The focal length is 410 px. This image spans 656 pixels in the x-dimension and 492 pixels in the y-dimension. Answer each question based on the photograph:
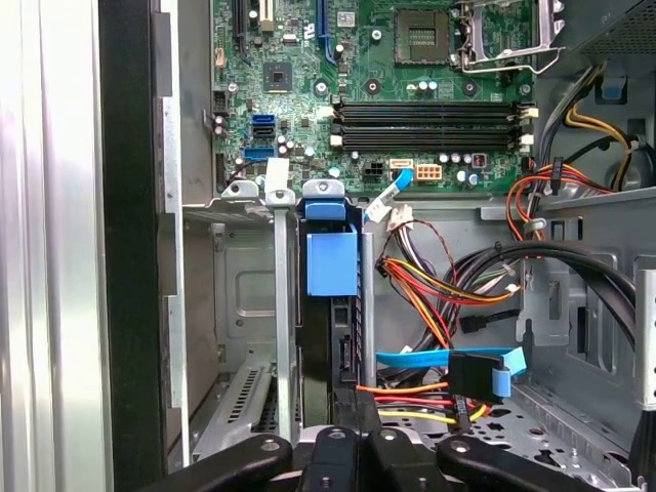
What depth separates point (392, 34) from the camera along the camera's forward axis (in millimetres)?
314

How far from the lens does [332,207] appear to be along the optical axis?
6.53 inches

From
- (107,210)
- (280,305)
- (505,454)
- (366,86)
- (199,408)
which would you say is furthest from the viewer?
(366,86)

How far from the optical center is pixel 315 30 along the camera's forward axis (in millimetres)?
312

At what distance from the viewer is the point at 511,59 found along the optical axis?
12.21 inches

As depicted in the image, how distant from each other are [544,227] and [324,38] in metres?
0.219

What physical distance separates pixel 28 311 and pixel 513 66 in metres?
0.429

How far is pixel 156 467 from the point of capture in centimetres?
15.6

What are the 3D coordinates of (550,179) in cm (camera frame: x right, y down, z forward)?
(15.6, -5.0, 28.1)

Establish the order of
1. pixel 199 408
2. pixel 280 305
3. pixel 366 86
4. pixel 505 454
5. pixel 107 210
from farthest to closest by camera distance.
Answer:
pixel 366 86
pixel 199 408
pixel 280 305
pixel 107 210
pixel 505 454

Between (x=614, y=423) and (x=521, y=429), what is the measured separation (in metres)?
0.054

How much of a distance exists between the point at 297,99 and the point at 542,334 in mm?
248

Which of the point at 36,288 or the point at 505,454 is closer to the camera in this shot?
the point at 505,454

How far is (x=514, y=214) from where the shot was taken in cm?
31.6

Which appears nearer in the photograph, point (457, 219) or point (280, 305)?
point (280, 305)

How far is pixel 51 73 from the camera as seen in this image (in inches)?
12.66

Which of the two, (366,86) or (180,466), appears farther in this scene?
(366,86)

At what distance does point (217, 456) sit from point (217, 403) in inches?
7.43

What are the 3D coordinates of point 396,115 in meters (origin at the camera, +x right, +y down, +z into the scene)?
(0.052, -0.104, 0.310)

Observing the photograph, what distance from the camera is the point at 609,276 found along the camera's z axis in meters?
0.226

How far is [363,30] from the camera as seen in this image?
12.33 inches

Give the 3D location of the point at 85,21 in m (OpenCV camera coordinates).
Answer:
(-0.194, -0.184, 0.321)

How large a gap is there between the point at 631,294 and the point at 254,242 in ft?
0.825
